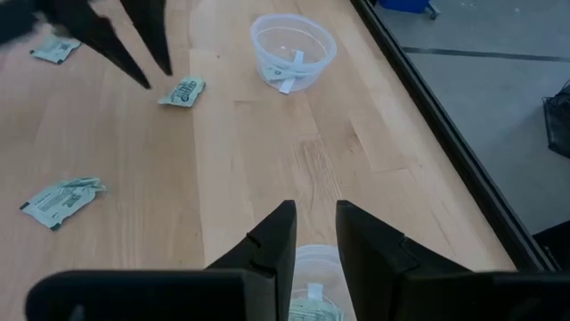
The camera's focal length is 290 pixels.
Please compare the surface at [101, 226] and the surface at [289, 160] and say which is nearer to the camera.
the surface at [101, 226]
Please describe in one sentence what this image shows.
A black gripper is positioned above a light wooden table on which there are several small packets and clear plastic containers, with another dark pointed gripper visible at the upper left.
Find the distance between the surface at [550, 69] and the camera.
approximately 232.6 centimetres
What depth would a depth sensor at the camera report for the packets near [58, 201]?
approximately 23.4 centimetres
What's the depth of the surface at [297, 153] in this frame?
approximately 31.8 centimetres
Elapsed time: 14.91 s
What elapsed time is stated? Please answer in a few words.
14.91 seconds
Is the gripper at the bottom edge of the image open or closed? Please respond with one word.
Open
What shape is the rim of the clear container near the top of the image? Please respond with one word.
Round
